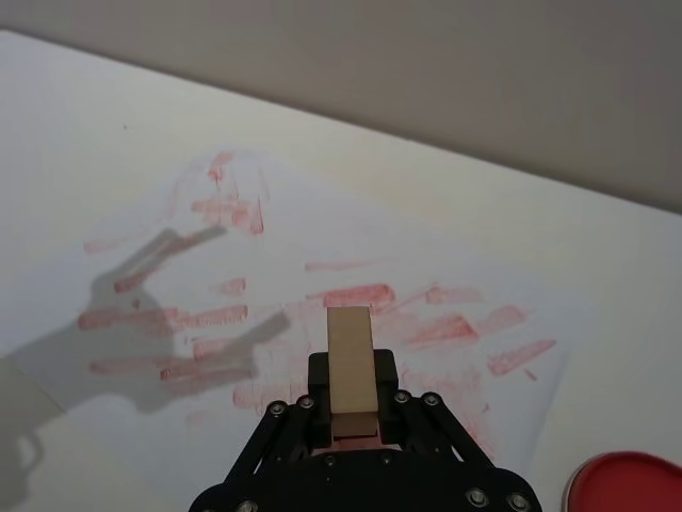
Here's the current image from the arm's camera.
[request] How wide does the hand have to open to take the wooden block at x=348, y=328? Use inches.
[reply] Something like 0.7 in.
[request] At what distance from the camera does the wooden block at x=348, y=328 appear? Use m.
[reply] Roughly 0.173 m.
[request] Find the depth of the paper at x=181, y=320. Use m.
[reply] It's about 0.241 m away.
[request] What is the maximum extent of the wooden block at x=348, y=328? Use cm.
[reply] 5.0 cm.
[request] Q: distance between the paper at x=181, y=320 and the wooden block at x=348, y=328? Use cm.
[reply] It comes to 11.7 cm.
